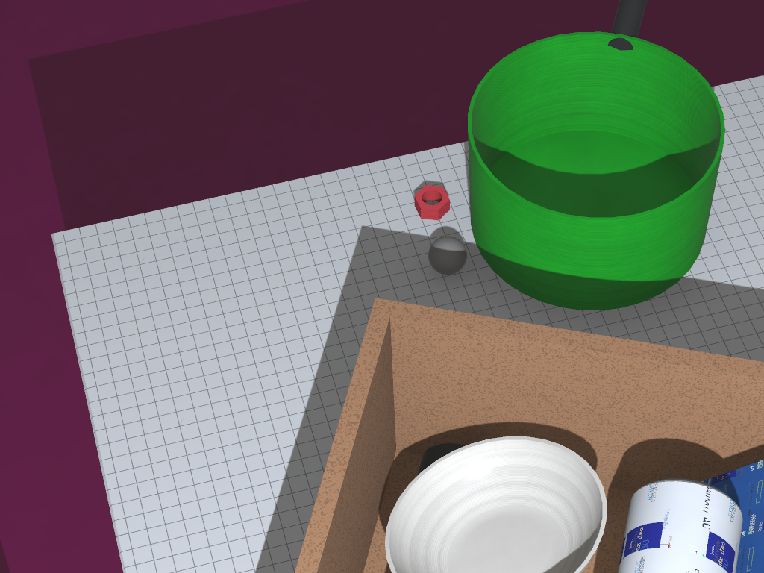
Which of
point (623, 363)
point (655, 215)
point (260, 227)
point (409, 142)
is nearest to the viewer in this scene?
point (623, 363)

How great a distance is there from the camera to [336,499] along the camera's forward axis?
1.247 metres

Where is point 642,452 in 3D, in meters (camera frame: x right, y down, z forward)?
(0.187, 0.119, 1.396)

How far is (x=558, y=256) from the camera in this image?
1499 mm

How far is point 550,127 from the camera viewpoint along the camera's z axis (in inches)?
65.07

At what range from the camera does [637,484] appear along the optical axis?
1430 mm

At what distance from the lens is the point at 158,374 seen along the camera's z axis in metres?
1.522

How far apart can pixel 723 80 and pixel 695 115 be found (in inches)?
56.19

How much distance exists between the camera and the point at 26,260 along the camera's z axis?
9.146 ft

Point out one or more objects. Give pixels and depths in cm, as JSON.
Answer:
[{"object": "pot", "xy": [593, 160], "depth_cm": 163.9}, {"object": "nut", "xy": [432, 195], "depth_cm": 161.8}]

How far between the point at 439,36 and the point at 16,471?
38.52 inches

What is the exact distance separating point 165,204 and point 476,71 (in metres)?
0.528

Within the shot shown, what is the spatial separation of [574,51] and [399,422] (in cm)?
36.0

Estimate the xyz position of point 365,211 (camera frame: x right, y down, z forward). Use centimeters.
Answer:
(-1.4, -6.2, 161.8)

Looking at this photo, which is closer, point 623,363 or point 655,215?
point 623,363

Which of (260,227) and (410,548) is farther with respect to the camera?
(260,227)

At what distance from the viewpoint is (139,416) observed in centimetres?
149.8

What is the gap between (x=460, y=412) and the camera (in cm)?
140.9
